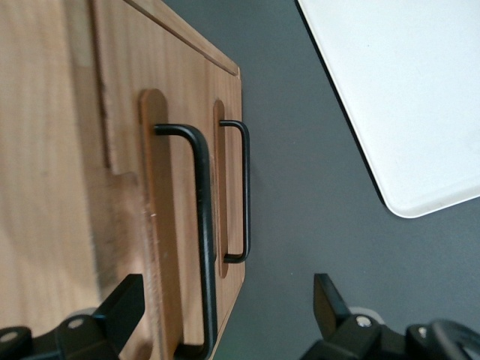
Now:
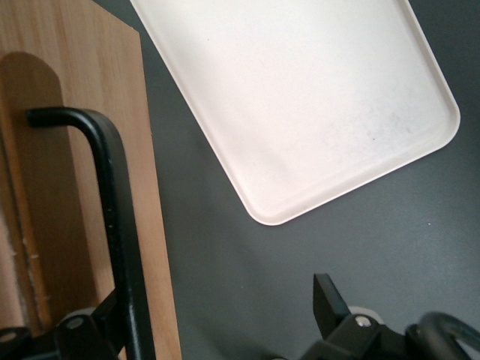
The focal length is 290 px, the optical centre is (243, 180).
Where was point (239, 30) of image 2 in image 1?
[401, 38]
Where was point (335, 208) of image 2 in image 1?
[470, 207]
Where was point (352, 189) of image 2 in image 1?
out of view
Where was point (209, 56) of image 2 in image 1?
[368, 61]
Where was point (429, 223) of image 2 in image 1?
out of view
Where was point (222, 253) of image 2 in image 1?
[352, 240]
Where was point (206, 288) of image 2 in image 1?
[331, 271]
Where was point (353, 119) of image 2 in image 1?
out of view
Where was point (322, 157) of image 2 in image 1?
[465, 159]
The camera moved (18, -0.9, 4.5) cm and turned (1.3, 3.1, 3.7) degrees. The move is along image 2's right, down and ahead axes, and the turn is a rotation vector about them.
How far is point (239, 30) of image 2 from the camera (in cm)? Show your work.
Same point in image 1: (401, 38)
Lens distortion: small
Without the rotation = (401, 38) rotated by (-1.3, -3.1, -3.7) degrees = (371, 41)
Parallax in x = 371 − 239 = 132 px
Pixels from centre = 371 − 243 = 128 px
Depth = (focal length × move right − pixels from centre × move ahead) / parallax = (290 × 18 − 128 × 4.5) / 132 = (5220 − 576) / 132 = 4644 / 132 = 35.2 cm
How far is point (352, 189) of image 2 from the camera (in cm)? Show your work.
Same point in image 1: out of view, so can't triangulate
Depth by eye ≈ 36.1 cm
